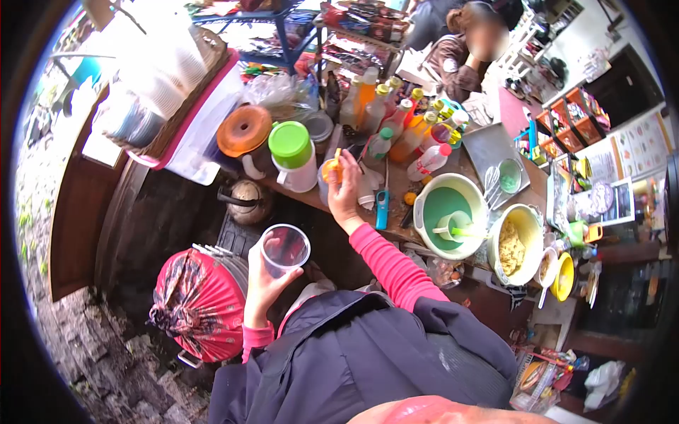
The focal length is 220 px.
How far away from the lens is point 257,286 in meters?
0.35

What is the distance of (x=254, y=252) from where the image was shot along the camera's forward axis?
0.38 m

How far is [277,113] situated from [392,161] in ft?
1.31

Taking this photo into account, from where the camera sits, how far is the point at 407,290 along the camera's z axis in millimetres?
384

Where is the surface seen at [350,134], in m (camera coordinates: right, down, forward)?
(0.004, -0.223, 0.668)

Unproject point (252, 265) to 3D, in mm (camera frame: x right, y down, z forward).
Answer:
(-181, 114, 371)

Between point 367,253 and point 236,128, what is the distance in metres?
0.41

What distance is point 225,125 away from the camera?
0.44 meters

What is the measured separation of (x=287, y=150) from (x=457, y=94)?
0.71 m

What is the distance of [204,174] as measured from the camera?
608 mm

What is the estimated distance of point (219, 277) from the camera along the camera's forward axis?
1.690 ft

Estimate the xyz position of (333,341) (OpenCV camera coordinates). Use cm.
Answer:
(-1.9, 17.0, 23.4)

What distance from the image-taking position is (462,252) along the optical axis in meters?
0.61

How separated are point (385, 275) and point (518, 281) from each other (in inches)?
23.77

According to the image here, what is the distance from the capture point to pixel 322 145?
0.63 m

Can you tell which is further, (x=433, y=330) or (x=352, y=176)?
(x=352, y=176)

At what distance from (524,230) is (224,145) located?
1063 millimetres

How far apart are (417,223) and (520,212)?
492 millimetres

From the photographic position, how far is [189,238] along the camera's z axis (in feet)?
3.22
